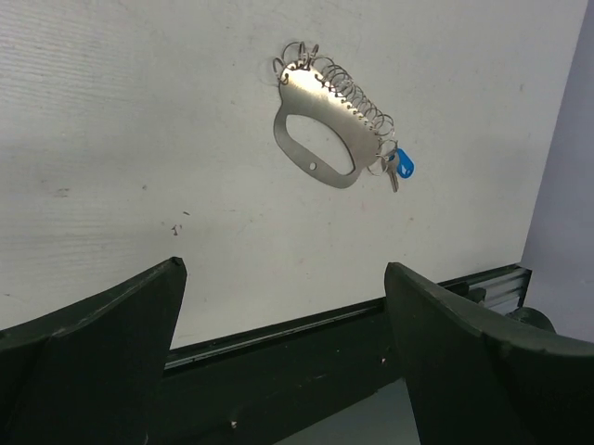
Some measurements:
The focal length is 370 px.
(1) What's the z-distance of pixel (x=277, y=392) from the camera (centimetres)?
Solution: 41.1 centimetres
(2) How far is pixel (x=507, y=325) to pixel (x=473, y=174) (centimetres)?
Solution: 53.3 centimetres
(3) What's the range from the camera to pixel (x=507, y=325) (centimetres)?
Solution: 8.3 centimetres
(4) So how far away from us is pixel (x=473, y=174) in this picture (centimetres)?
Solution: 55.5 centimetres
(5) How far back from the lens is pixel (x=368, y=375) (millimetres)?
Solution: 513 millimetres
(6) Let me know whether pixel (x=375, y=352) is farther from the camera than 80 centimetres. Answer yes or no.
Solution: no
